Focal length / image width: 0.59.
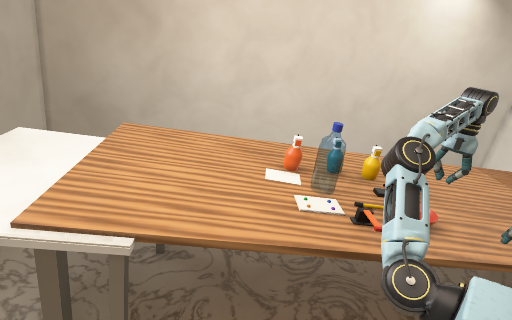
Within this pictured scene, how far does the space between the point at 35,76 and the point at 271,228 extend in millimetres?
2544

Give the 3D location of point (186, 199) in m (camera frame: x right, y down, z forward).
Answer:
(-0.277, 0.158, 1.232)

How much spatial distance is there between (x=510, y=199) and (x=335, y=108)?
1541 mm

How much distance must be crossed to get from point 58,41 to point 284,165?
2234 millimetres

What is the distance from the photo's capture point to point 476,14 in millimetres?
2720

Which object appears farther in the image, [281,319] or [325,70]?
[325,70]

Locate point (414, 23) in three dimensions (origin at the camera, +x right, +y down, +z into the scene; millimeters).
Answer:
(1391, -1198, 2710)

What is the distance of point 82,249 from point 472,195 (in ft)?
6.429

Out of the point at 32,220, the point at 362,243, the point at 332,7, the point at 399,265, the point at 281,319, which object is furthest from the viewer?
the point at 332,7

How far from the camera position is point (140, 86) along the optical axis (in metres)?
2.742

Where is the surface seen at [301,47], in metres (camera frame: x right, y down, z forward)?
(0.400, -0.990, 2.717)

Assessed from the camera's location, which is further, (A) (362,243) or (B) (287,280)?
(B) (287,280)

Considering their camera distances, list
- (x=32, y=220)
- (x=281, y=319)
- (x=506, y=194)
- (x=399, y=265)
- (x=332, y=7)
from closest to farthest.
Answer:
(x=399, y=265) < (x=32, y=220) < (x=281, y=319) < (x=506, y=194) < (x=332, y=7)

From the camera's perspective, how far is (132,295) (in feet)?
5.429

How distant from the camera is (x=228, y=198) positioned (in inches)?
50.89

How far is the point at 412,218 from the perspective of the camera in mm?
610

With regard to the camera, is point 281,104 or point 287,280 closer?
point 287,280

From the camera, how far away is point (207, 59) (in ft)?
8.846

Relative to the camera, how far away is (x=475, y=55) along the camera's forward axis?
286.1cm

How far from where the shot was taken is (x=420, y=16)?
2691 millimetres

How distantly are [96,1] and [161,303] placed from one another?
7.605 feet

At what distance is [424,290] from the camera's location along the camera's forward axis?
1.727ft

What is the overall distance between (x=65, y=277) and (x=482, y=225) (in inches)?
70.63
